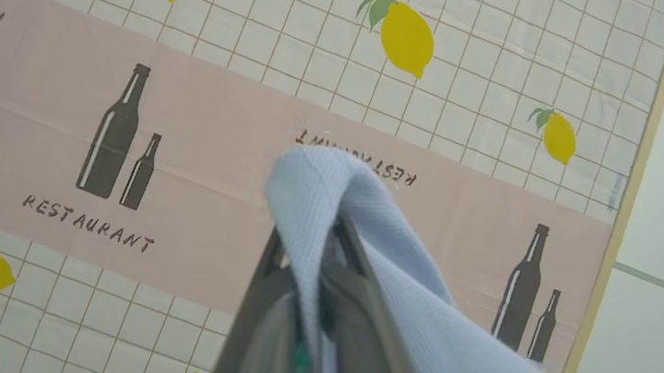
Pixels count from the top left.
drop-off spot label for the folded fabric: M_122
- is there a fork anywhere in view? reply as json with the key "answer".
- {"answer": "no"}
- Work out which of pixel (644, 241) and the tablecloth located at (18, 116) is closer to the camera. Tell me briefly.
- Closer: the tablecloth located at (18, 116)
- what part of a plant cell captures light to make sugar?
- the chloroplast
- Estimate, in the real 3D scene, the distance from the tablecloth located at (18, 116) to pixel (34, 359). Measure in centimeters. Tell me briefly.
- ~31.3 cm
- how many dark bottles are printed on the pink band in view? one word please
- four
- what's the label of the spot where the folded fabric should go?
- the folded fabric should go to the spot labelled M_122.
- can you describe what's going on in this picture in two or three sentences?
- a dark gripper is holding up a piece of light blue fabric over a patterned covering. the covering has a pink band with dark bottles and the word restaurant on it, plus a white grid with yellow lemons. there's a pale tiled surface past its edge on the right.
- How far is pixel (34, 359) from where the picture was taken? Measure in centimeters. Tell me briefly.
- Estimated at 52.2 cm.
